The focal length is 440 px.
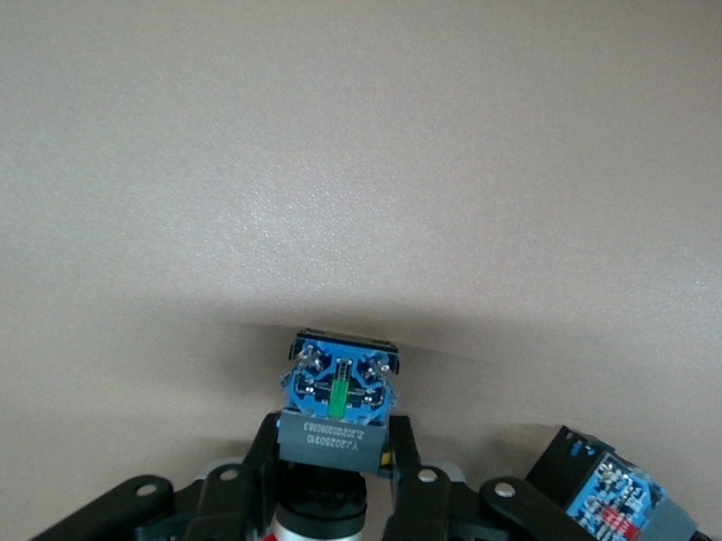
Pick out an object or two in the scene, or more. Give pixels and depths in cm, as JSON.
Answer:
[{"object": "red button", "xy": [618, 521], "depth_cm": 14.3}]

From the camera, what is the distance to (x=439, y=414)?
0.16 metres

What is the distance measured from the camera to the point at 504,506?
0.10 m

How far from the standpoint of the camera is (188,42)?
159 mm

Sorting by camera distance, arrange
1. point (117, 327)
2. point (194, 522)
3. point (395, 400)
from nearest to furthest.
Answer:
point (194, 522) → point (395, 400) → point (117, 327)

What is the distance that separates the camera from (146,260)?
157mm

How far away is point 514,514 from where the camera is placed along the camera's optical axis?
9.9cm

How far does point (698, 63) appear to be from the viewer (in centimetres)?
17.1

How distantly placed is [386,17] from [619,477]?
18.3 cm

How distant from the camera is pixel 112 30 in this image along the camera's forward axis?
0.16m

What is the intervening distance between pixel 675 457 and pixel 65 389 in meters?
0.23

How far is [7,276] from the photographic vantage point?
0.505ft

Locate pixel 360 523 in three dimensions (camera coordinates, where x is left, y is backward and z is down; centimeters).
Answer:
(0.1, -13.2, 7.6)

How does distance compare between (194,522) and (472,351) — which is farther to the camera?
(472,351)

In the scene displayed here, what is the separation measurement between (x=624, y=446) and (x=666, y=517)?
2.6 centimetres

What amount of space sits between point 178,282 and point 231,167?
0.151 ft

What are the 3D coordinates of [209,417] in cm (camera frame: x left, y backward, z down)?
(5.6, -15.8, 5.2)

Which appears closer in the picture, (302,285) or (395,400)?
(395,400)
